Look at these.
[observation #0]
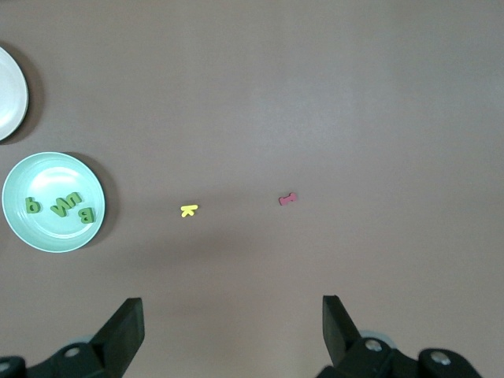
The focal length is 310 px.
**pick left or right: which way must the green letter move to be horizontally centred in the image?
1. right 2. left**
1

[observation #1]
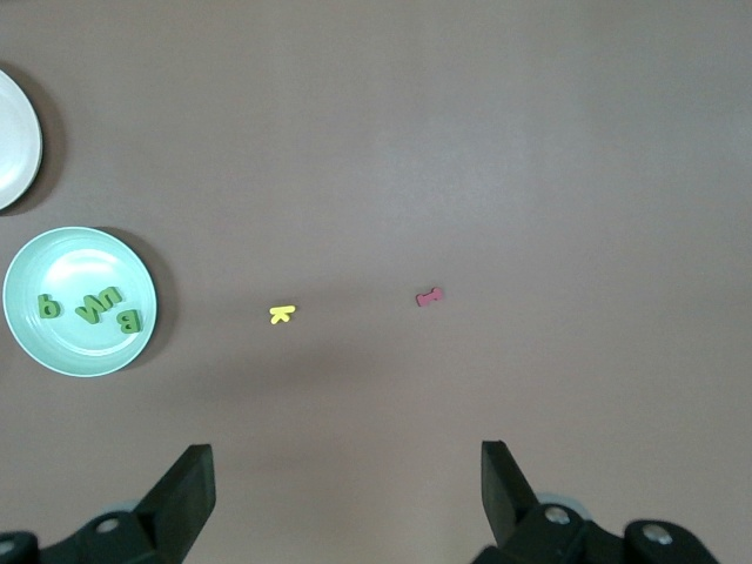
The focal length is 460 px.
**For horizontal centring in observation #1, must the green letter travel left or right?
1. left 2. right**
2

